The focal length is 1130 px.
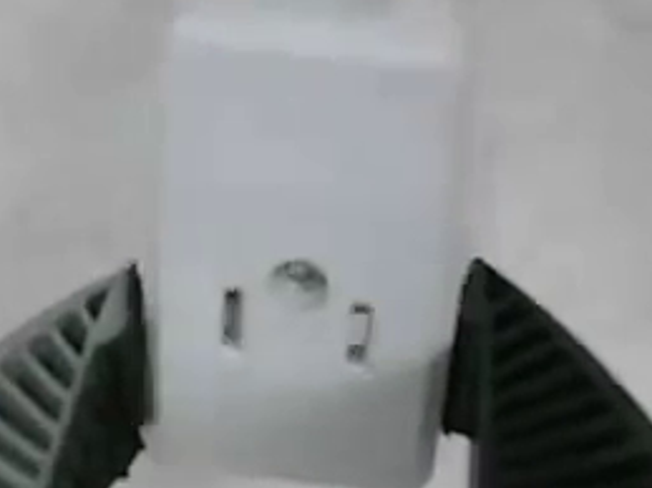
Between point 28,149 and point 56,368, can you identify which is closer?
point 56,368

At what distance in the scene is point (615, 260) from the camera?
163 millimetres

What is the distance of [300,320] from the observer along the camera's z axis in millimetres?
114

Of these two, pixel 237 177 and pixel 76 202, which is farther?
pixel 76 202

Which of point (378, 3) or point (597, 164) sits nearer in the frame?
point (378, 3)

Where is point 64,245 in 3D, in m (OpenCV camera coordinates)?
(-0.037, 0.000, 0.160)

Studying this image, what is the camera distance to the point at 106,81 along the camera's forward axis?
14.9 cm

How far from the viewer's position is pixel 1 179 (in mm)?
155

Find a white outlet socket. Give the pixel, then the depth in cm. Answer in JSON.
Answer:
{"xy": [313, 182], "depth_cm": 10.9}

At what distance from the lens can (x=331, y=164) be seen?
10.8 centimetres

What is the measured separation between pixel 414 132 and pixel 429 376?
25 millimetres

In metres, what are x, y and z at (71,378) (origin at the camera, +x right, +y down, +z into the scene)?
(-0.024, 0.012, 0.106)

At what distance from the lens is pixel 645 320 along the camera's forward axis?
0.17 meters

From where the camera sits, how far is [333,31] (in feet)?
0.35

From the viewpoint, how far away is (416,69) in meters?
0.10

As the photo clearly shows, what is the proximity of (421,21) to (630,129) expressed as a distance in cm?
5.5

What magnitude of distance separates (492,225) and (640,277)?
0.073ft
